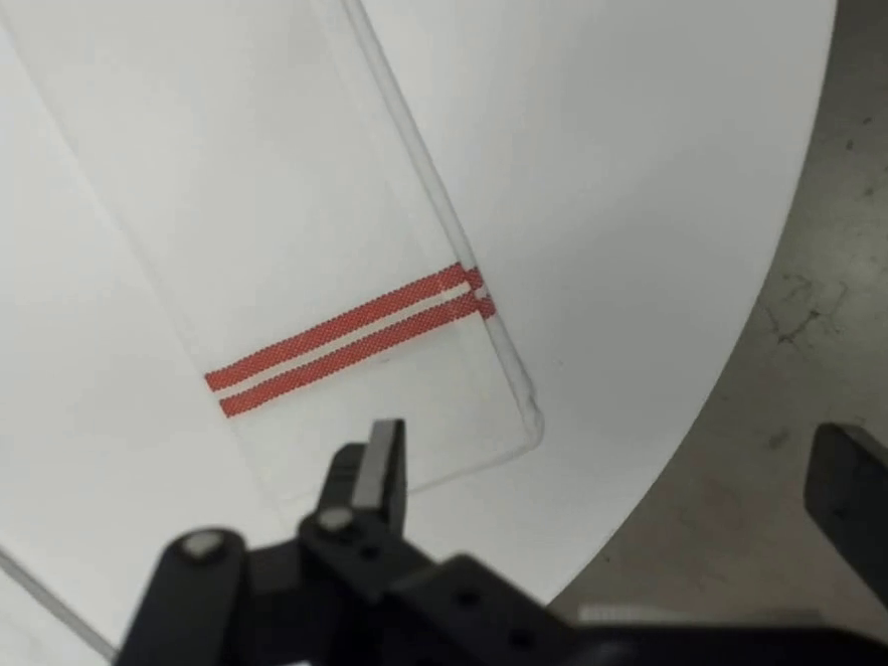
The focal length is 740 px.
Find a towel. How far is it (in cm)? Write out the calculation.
Pixel: (224, 170)
Edge pixels: (154, 281), (419, 142)
Size in the image = √((419 - 154)² + (281 - 142)²) = 299 px
True size ≈ 13.8 cm
Depth = focal length × true size / size in the image = 740 × 13.8 / 299 = 34.2 cm
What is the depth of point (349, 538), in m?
0.11
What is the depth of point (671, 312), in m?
0.35
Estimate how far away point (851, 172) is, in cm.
113.9
